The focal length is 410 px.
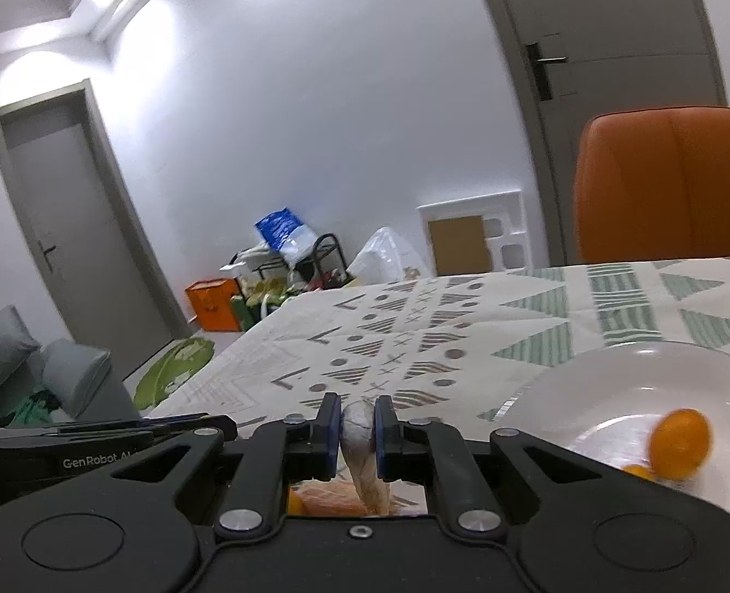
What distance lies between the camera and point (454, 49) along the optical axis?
136.3 cm

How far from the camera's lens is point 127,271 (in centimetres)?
247.9

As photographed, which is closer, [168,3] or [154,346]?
[168,3]

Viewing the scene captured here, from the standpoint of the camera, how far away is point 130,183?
237.1 cm

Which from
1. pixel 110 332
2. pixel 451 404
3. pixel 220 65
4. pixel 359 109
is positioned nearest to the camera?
pixel 451 404

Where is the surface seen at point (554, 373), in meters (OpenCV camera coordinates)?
(0.127, 0.051, 0.248)

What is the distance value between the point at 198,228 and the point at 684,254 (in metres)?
2.52

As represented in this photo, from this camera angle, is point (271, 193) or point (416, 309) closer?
point (416, 309)

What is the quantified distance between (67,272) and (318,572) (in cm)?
277.6

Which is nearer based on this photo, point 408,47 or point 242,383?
point 242,383

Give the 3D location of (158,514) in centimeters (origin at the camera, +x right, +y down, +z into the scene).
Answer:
(-3.3, 3.5, 5.2)

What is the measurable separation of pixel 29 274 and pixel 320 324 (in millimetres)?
2331

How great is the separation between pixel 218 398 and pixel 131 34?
2748 mm

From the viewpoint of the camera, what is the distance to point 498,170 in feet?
5.04

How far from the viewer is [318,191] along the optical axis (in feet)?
6.39

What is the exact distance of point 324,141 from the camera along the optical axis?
1.80 meters

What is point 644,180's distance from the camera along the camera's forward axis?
536mm

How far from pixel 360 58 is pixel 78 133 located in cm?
202.4

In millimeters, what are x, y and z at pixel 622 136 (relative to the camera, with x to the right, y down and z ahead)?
(430, -270, 542)

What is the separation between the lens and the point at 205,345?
2.49 meters

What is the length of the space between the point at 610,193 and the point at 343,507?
588 millimetres

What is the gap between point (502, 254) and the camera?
1.65 metres

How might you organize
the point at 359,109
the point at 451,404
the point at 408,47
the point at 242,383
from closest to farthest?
1. the point at 451,404
2. the point at 242,383
3. the point at 408,47
4. the point at 359,109
